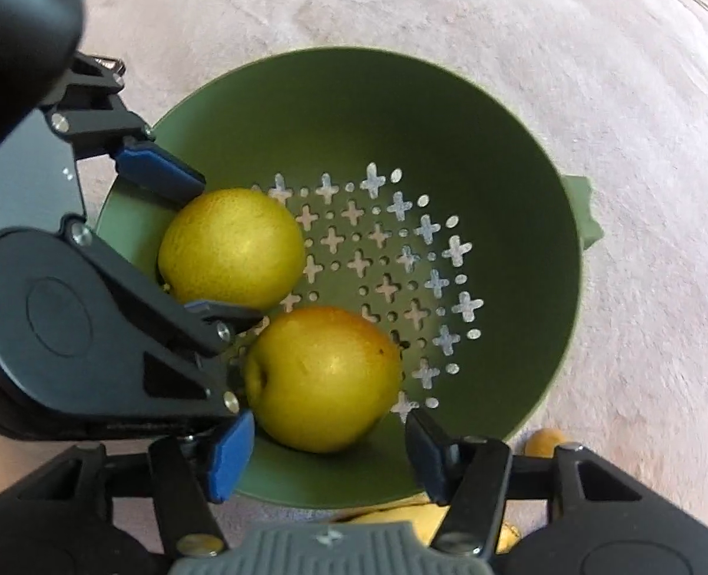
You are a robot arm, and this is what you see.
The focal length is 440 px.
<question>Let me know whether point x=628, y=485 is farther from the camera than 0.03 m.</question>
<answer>Yes.</answer>
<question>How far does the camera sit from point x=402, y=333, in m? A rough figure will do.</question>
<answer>Point x=402, y=333 sits about 0.23 m away.</answer>
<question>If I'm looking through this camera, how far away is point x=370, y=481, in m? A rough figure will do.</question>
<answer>It's about 0.13 m away.</answer>
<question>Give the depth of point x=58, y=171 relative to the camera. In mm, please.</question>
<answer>Estimated at 95 mm.</answer>
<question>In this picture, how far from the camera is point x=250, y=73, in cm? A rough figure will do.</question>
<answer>Looks like 19 cm.</answer>
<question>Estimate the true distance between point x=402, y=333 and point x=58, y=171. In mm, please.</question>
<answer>Estimated: 175 mm.</answer>
